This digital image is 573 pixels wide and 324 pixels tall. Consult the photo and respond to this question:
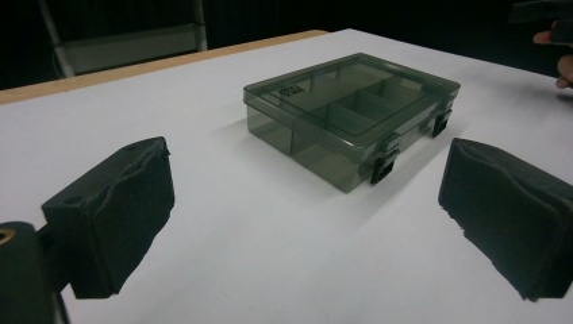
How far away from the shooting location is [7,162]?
236 mm

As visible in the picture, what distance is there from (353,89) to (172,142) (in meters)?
0.19

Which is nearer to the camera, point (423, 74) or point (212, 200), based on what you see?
point (212, 200)

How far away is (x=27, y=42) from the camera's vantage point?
53.52 inches

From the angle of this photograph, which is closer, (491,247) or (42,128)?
(491,247)

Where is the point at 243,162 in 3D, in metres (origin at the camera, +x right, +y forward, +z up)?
(-0.038, 0.259, 0.000)

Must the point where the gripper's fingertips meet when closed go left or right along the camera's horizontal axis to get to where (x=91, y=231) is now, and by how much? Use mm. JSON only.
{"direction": "left", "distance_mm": 44}

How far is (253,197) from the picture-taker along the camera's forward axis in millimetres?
224

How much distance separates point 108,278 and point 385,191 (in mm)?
214

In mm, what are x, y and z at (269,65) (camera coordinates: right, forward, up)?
(-27, 472, 156)

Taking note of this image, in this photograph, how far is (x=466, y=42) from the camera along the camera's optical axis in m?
0.90

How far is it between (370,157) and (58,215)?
0.19 metres

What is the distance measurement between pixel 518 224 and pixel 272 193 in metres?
0.17

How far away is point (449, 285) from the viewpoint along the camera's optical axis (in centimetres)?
17.3

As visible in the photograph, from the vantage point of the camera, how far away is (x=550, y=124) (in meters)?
0.37

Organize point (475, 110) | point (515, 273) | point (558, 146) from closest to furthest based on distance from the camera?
point (515, 273)
point (558, 146)
point (475, 110)

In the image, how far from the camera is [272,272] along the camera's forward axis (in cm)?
17.3

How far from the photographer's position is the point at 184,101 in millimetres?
347

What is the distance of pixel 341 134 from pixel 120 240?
17.7cm

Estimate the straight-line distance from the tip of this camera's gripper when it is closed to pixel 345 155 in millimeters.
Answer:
113

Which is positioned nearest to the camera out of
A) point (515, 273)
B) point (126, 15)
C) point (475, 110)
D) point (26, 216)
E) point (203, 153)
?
point (515, 273)

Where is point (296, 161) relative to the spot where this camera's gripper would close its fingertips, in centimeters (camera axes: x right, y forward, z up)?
(0.4, 15.5, -0.4)

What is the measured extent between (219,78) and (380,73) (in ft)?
0.71

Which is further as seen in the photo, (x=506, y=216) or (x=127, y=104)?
(x=127, y=104)

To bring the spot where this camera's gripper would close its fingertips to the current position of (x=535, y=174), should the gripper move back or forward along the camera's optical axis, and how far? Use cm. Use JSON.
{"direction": "back", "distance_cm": 3.9}

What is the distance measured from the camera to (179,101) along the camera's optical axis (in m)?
0.35

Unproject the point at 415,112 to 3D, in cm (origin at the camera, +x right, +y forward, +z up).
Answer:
(11.4, 25.9, 4.4)
